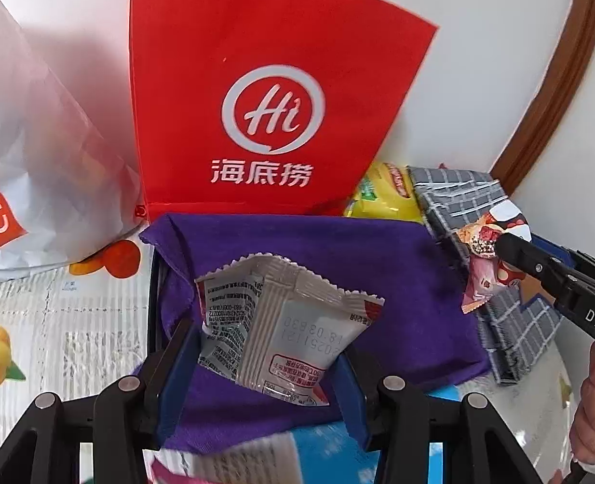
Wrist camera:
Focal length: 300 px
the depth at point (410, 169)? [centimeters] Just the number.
42.4
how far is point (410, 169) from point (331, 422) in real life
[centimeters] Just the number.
37.1
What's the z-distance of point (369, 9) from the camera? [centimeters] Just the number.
16.3
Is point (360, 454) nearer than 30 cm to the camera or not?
Yep
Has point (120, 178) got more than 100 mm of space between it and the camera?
Yep
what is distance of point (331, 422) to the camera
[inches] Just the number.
7.0
